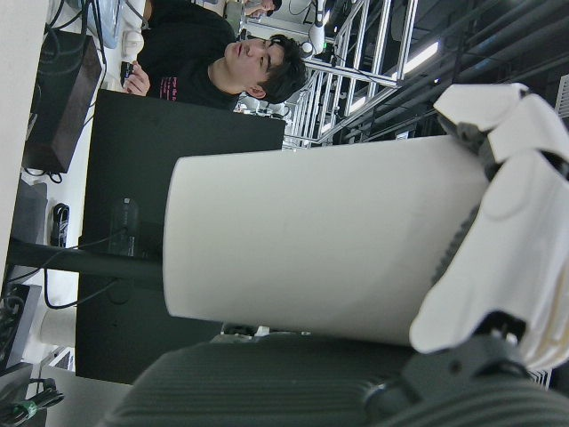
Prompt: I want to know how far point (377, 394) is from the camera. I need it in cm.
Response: around 8.9cm

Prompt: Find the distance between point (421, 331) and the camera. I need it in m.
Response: around 0.093m

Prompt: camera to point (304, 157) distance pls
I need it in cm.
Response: around 13.4cm

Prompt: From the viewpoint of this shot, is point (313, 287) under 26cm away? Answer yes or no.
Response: yes

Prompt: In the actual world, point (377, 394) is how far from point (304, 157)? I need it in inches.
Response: around 2.9in

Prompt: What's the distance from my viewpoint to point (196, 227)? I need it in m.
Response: around 0.131m

